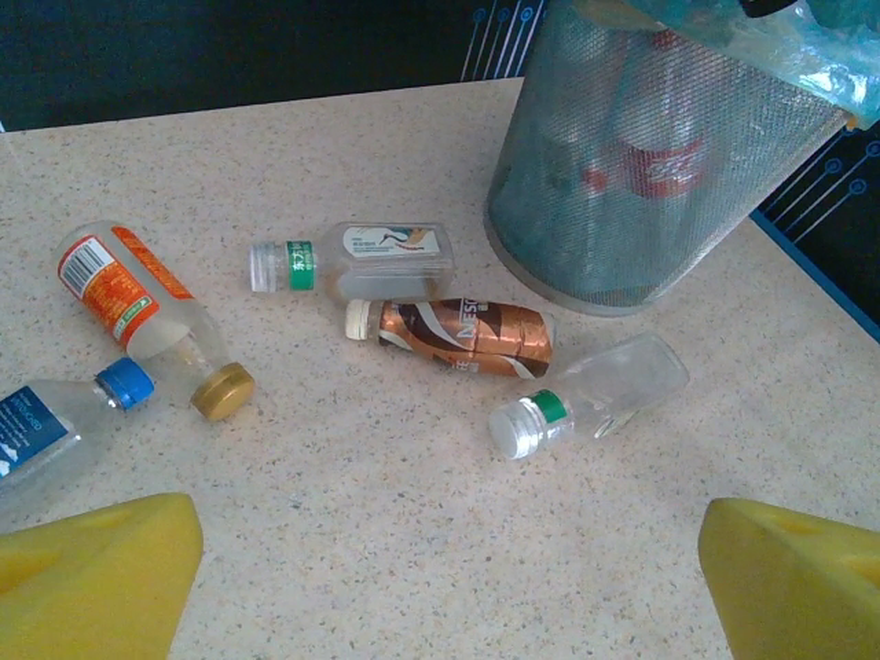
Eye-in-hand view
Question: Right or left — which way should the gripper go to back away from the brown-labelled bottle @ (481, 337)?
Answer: left

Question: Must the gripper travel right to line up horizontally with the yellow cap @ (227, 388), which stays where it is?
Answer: no

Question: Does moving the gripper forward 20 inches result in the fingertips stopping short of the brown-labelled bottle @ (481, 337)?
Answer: no

